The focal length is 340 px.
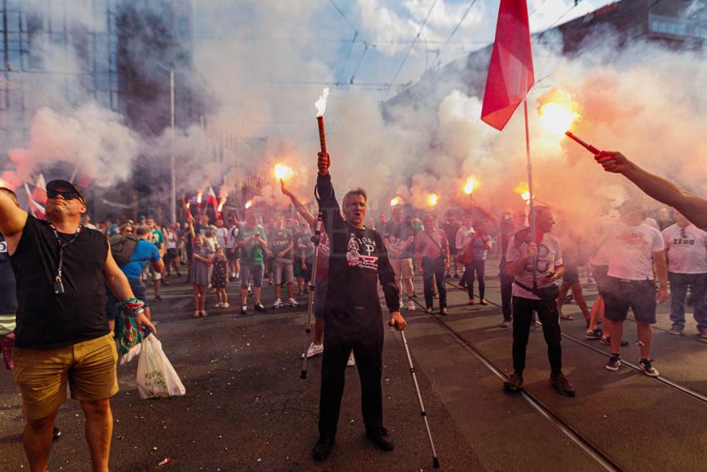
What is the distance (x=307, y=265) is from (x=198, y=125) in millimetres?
8545

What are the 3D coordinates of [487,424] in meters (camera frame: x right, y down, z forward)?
(1.11, 1.56, 2.84)

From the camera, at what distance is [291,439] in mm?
2693

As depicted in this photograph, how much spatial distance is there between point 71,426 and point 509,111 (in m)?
4.99

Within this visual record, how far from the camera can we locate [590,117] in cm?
499

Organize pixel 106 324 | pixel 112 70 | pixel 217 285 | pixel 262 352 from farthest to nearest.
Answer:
1. pixel 112 70
2. pixel 217 285
3. pixel 262 352
4. pixel 106 324

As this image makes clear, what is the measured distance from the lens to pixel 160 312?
22.7ft

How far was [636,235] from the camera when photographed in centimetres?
404

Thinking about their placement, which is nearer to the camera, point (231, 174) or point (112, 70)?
point (112, 70)

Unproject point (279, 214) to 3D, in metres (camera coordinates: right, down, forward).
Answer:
(-1.72, -0.50, 8.02)

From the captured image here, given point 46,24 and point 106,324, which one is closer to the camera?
point 106,324

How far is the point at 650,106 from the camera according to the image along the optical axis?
15.7ft

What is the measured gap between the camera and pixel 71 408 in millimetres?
3240

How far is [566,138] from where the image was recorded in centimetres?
548

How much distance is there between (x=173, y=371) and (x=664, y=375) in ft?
16.4

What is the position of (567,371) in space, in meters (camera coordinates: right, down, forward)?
(2.42, 1.53, 3.88)

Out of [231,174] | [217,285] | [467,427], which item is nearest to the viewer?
[467,427]

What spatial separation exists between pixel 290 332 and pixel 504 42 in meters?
4.77

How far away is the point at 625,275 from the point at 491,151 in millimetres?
13719

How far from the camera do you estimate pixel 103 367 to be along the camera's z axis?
209 cm

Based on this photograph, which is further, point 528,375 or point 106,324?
point 528,375

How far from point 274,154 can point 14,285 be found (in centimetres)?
811

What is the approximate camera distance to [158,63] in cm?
1245
